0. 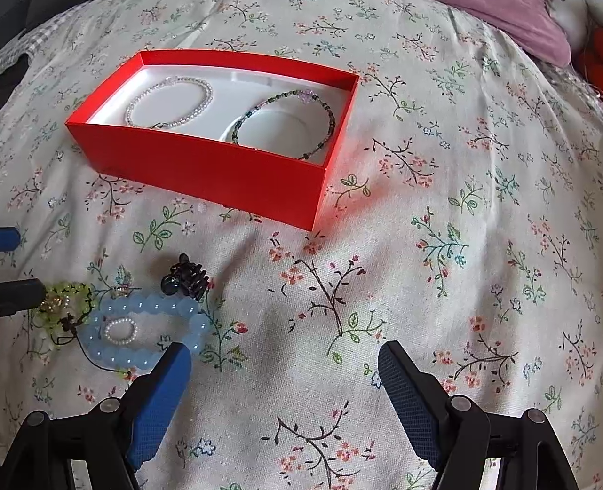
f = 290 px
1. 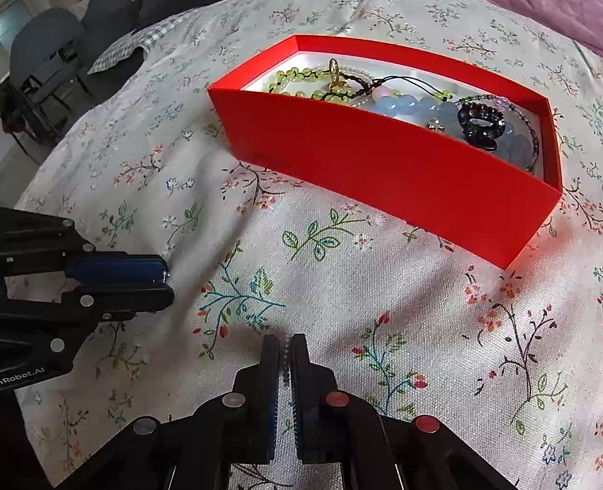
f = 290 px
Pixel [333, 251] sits 13.7 cm from the camera.
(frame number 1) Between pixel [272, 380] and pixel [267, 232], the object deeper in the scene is pixel [267, 232].
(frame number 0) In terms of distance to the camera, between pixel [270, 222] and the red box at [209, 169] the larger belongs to pixel [270, 222].
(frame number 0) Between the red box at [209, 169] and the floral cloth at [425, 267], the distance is 13.5 cm.
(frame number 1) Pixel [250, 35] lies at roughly 31.8 cm from the camera.
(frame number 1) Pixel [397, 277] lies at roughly 12.5 cm from the camera.
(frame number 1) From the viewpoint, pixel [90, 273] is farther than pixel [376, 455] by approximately 7.1 cm.
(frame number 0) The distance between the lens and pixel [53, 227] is 16.1 cm.
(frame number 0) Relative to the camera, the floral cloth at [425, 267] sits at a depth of 16.3 cm.
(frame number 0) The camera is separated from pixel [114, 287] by 15.0 cm.
